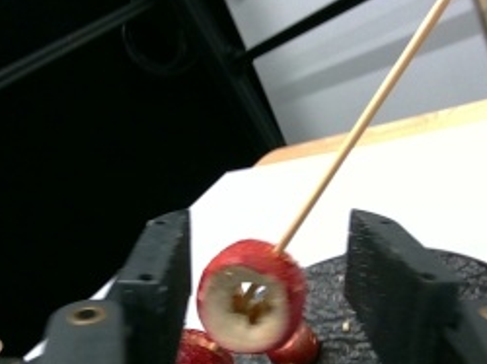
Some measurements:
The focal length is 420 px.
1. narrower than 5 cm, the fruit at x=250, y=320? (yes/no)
yes
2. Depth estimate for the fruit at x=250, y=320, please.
Roughly 4.9 in.
